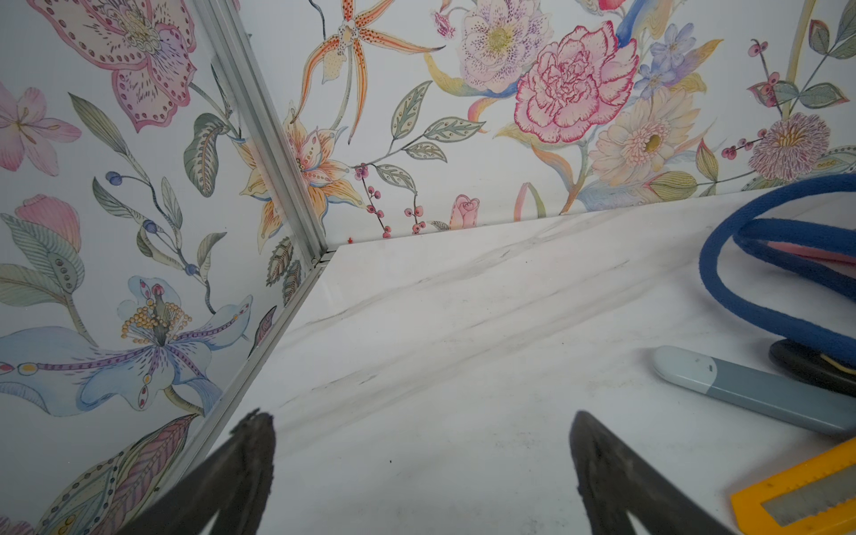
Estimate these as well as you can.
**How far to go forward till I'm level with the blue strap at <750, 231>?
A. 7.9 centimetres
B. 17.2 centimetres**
B. 17.2 centimetres

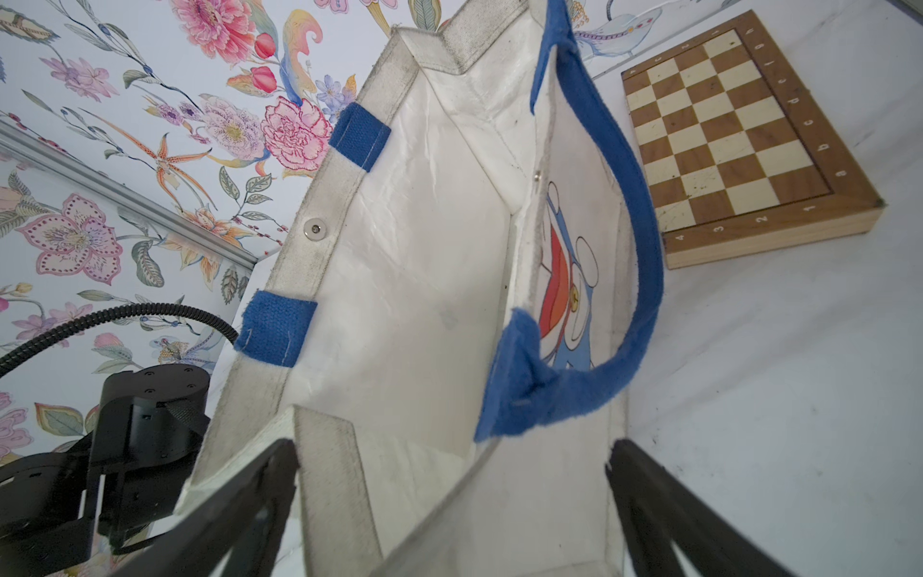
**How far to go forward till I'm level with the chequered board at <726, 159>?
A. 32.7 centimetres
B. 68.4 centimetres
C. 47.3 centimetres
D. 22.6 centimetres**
D. 22.6 centimetres

